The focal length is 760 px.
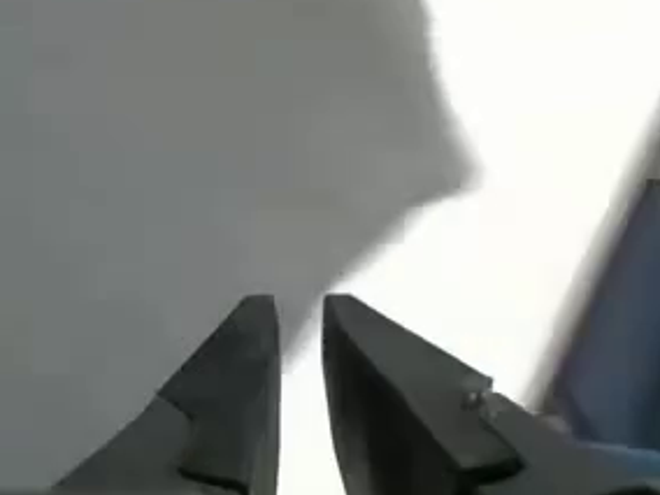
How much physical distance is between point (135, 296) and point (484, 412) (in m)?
0.100

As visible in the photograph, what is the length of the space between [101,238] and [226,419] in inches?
3.45

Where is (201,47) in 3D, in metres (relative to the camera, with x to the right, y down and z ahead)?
(-0.028, -0.043, 0.156)

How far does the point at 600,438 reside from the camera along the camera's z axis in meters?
1.451

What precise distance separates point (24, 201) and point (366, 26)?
0.355 feet

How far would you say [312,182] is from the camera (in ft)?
0.639

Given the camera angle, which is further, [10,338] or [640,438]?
[640,438]

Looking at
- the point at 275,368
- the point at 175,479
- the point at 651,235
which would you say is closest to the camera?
the point at 175,479

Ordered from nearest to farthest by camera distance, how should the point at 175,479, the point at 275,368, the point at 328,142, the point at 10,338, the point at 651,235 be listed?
1. the point at 175,479
2. the point at 275,368
3. the point at 10,338
4. the point at 328,142
5. the point at 651,235

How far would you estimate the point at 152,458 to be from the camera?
0.060 m

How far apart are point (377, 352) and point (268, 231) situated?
103 millimetres

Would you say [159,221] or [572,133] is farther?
[572,133]

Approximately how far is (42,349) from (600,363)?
4.496 ft

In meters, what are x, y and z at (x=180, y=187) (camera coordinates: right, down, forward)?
(-0.033, -0.013, 0.160)

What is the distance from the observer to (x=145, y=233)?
0.154 m

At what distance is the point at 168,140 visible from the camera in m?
0.155

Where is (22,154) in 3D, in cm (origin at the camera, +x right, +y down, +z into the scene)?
(-5.5, -1.7, 12.8)

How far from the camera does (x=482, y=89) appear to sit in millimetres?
255

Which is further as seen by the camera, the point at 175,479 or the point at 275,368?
the point at 275,368

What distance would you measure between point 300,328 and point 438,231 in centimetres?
6.7

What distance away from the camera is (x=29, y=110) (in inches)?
5.01

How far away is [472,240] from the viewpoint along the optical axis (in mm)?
267

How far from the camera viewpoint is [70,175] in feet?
0.450
